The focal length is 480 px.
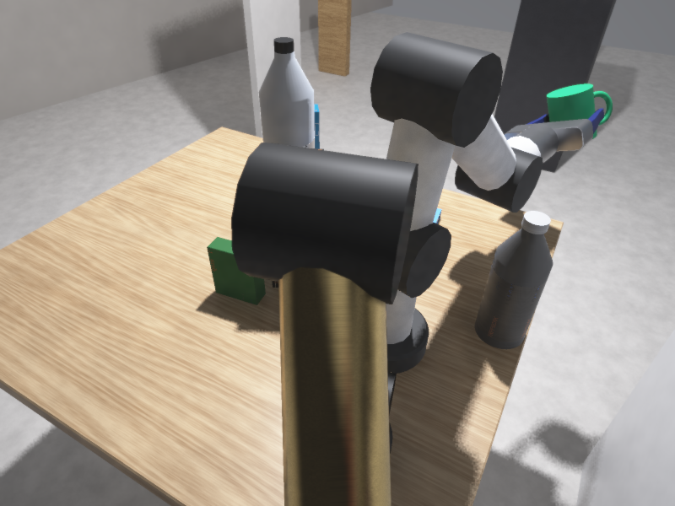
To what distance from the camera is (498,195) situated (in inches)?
26.74

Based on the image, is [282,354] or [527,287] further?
[527,287]

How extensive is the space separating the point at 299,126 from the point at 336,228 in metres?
0.59

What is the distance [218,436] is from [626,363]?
4.661 ft

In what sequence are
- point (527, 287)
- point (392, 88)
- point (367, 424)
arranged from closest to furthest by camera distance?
point (367, 424)
point (392, 88)
point (527, 287)

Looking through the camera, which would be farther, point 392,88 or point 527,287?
point 527,287

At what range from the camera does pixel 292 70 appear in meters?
0.72

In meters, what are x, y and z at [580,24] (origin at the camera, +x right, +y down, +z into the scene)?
(1.041, -0.979, 2.040)

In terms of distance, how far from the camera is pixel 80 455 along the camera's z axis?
1.24 m

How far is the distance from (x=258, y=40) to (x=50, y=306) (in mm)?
1405

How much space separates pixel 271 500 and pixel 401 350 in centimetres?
23.0

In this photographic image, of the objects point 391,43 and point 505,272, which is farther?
point 505,272

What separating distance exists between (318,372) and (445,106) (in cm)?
29.3

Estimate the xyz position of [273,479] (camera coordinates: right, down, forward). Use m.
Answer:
(-0.069, 0.244, 0.511)

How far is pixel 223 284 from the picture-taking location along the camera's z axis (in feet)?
2.34

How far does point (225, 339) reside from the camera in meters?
0.66

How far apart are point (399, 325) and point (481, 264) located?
0.27 meters

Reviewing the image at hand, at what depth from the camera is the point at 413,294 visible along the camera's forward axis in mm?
534

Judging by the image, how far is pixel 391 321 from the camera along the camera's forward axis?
588 mm

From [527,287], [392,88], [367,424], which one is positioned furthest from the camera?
[527,287]

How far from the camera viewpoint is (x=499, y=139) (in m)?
0.57

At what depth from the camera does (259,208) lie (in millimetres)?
212

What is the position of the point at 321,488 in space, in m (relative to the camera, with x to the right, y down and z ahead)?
(-0.007, 0.107, 0.215)
